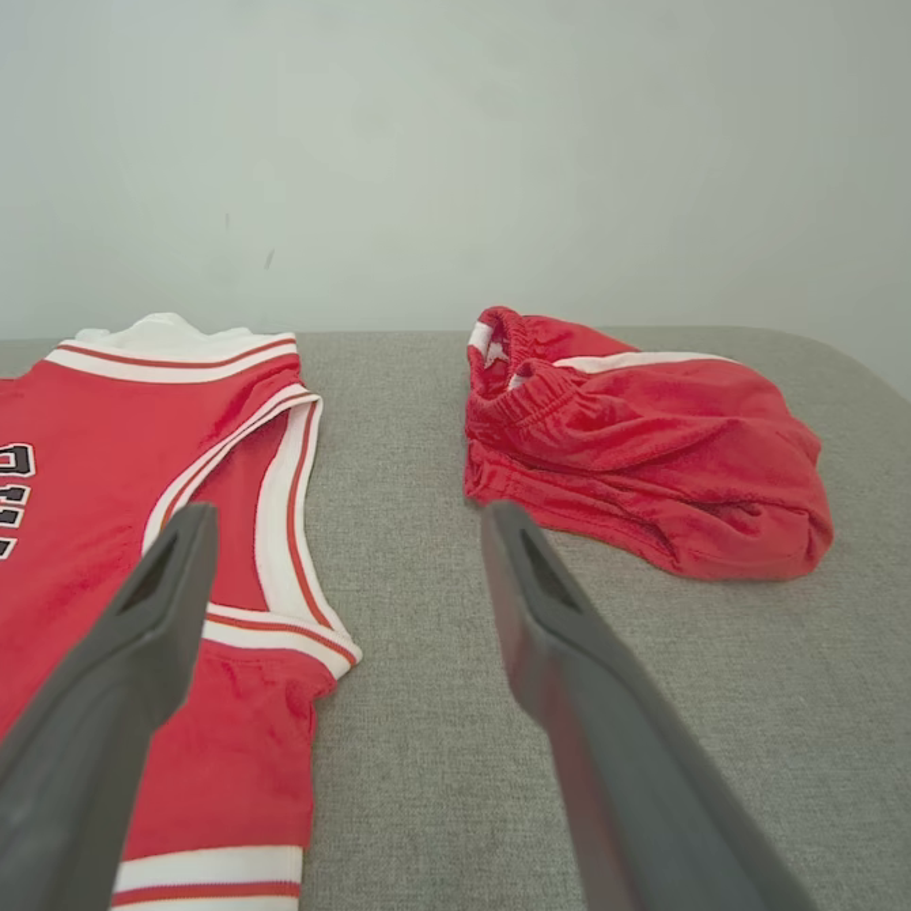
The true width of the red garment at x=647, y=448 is 5.9 inches.
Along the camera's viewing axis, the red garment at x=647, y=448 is 11.0 inches out.
